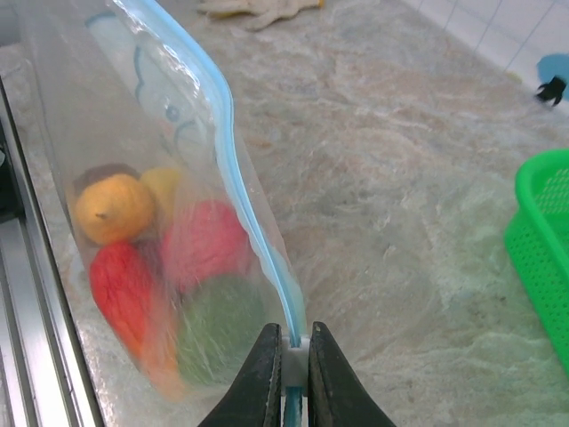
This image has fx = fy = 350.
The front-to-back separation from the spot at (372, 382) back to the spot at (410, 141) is 165 millimeters.
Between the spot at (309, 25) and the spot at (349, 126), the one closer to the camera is the spot at (349, 126).
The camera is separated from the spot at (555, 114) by 539 millimeters.
